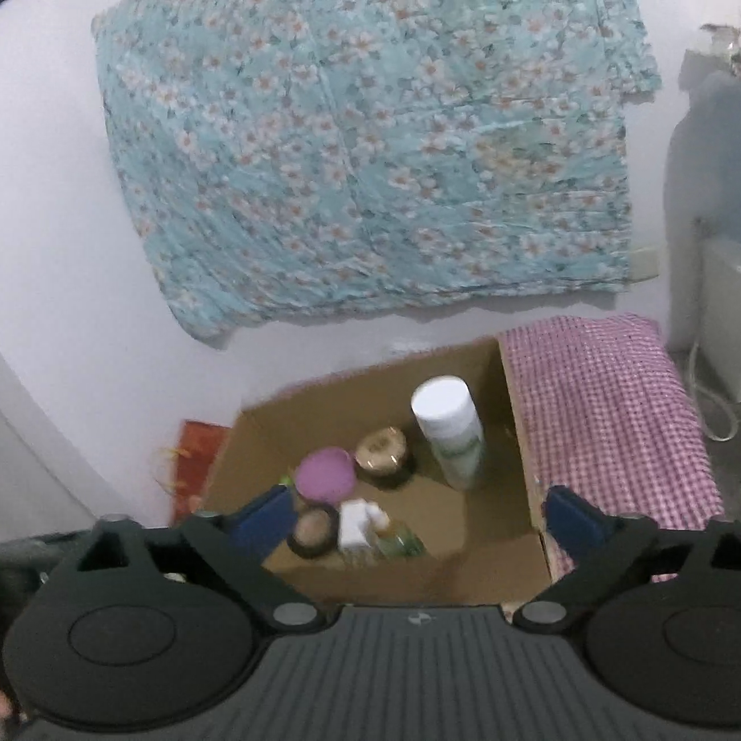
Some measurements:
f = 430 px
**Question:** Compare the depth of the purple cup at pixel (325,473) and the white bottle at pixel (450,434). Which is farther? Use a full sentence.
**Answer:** Of the purple cup at pixel (325,473) and the white bottle at pixel (450,434), the one with the larger depth is the purple cup.

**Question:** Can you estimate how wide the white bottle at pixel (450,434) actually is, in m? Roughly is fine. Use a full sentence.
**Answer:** The physical width of the white bottle at pixel (450,434) comes out to 0.05 meters.

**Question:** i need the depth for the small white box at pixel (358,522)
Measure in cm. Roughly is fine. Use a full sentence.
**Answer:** The camera is separated from the small white box at pixel (358,522) by 36 centimeters.

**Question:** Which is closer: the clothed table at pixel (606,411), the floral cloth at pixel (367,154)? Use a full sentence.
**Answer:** Comparing how far the clothed table at pixel (606,411) and the floral cloth at pixel (367,154) are from the camera, the nearer is the clothed table.

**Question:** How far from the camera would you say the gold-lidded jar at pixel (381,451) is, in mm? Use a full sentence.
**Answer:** Measured from the camera, the gold-lidded jar at pixel (381,451) is 424 millimeters away.

